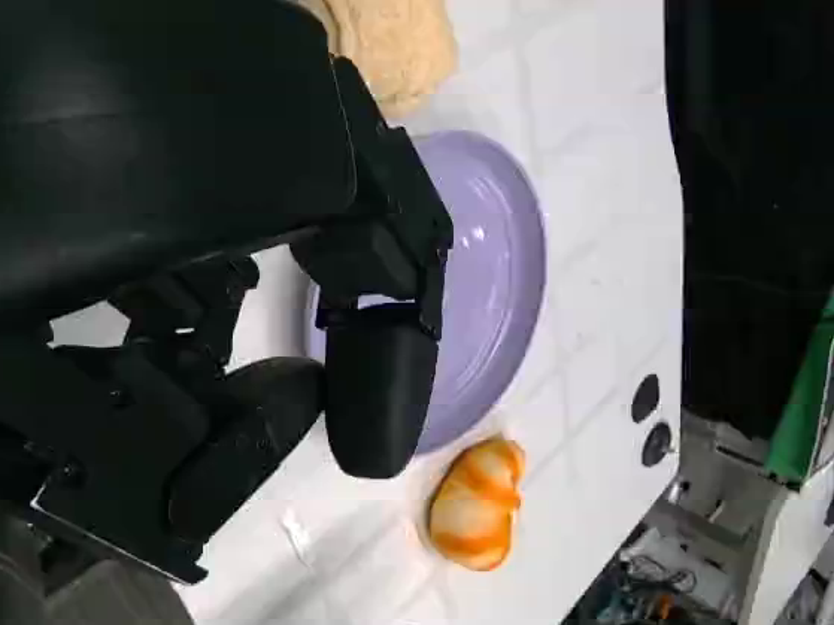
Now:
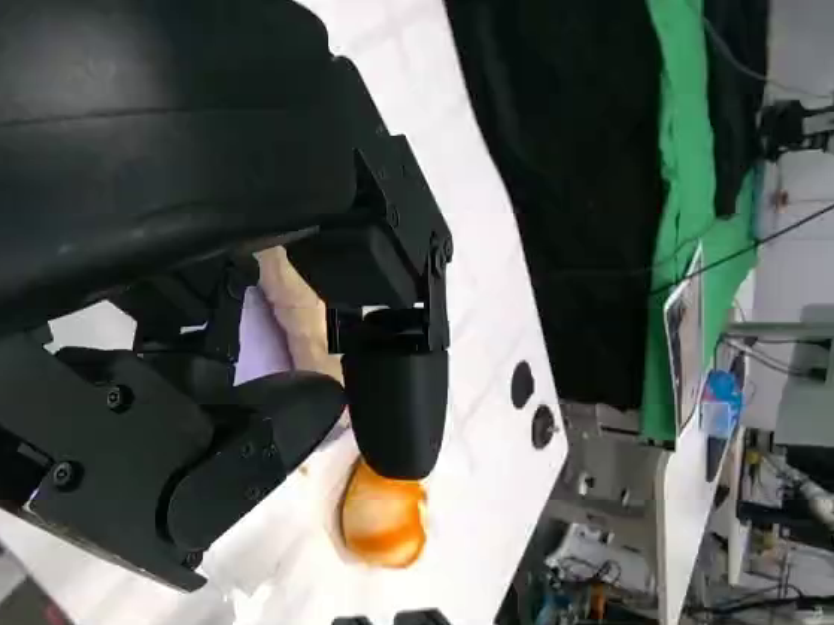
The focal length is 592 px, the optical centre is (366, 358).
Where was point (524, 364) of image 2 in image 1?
[653, 377]
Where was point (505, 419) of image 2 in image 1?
[618, 433]
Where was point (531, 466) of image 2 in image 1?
[635, 483]
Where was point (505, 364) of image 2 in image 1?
[633, 375]
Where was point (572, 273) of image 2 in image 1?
[729, 280]
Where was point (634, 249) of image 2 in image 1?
[814, 268]
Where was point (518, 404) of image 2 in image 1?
[637, 418]
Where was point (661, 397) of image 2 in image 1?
[799, 434]
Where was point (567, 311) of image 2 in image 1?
[713, 319]
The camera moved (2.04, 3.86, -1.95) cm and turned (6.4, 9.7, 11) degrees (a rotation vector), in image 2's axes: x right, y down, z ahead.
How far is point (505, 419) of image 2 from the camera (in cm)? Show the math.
Match in image 1: (618, 433)
Lens distortion: small
Corrected for the turn = (618, 433) rotated by (-6.4, -9.7, -11) degrees = (525, 456)
Parallax in y = 456 - 419 = 37 px
Pixels from centre = 456 - 358 = 98 px
Depth = (focal length * move down - pixels from centre * move ahead) / parallax = (592 * 3.86 - 98 * (-1.95)) / 37 = (2285.12 - (-191.1)) / 37 = 2476.22 / 37 = 66.9 cm
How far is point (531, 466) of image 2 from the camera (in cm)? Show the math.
Match in image 1: (635, 483)
Lens distortion: small
Corrected for the turn = (635, 483) rotated by (-6.4, -9.7, -11) degrees = (551, 501)
Parallax in y = 501 - 466 = 35 px
Pixels from centre = 501 - 358 = 143 px
Depth = (focal length * move down - pixels from centre * move ahead) / parallax = (592 * 3.86 - 143 * (-1.95)) / 35 = (2285.12 - (-278.85)) / 35 = 2563.97 / 35 = 73.3 cm
